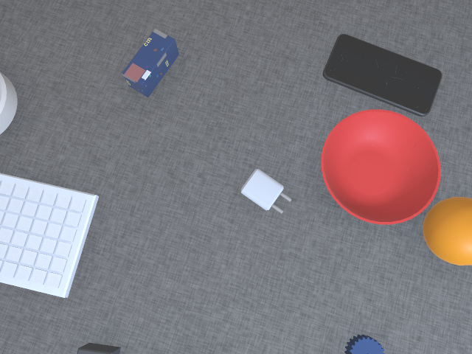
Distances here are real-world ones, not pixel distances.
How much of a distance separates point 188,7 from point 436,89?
37.1 centimetres

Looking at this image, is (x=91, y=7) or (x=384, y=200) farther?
(x=91, y=7)

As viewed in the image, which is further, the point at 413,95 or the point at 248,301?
the point at 413,95

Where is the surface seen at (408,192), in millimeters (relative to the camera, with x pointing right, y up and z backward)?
(220, -19, -518)

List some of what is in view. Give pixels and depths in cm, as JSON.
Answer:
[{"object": "box", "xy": [151, 63], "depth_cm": 53.1}, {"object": "bowl", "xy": [380, 167], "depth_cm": 53.6}]

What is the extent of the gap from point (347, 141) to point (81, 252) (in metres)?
0.372

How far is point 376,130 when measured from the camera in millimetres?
533

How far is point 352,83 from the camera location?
1.832 ft

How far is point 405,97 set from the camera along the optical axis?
55.4cm

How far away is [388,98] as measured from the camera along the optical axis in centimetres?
55.3

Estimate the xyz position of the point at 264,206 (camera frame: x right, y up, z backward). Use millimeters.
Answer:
(36, -37, -515)

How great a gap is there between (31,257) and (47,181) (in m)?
0.101

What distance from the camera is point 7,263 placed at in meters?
0.496

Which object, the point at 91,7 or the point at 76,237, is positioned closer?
the point at 76,237

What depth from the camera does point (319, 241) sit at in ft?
1.700

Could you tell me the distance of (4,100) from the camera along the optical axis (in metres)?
0.529

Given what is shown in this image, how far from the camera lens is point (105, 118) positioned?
55.7 cm

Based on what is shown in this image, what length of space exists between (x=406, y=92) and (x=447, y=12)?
0.151 metres
